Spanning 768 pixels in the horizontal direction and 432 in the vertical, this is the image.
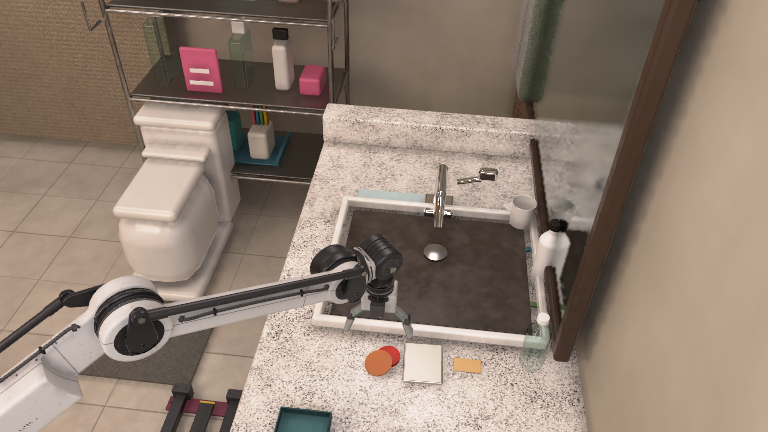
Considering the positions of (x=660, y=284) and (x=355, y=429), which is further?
(x=355, y=429)

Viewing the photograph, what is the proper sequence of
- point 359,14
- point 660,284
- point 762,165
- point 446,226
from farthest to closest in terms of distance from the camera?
point 359,14 → point 446,226 → point 660,284 → point 762,165

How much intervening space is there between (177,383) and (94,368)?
15.22 inches

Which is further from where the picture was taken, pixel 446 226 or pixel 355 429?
pixel 446 226

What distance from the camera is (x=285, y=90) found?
2915mm

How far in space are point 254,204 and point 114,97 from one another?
100.3 cm

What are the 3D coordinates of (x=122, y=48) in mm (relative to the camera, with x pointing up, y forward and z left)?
(879, 3294, 1372)

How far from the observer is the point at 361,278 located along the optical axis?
1224mm

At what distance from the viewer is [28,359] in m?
0.989

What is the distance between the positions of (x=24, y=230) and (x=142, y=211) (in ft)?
3.436

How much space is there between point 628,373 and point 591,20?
83.6 cm

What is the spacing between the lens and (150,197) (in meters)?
2.648

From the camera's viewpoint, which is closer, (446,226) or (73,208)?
(446,226)

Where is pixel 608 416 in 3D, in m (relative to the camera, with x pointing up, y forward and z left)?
(-0.419, 1.312, -0.469)

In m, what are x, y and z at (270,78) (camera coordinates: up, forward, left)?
(0.660, 3.015, 0.545)

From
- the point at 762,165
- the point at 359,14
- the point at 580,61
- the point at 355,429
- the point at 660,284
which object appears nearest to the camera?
the point at 762,165

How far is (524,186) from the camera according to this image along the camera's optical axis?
214.7 centimetres

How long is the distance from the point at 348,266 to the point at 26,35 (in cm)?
294.3

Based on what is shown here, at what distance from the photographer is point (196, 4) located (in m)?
2.621

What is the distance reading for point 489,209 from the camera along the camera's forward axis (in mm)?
1990

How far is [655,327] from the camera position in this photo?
109.8cm

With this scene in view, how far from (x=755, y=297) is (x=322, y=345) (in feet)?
3.507

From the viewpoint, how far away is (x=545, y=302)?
1700 mm
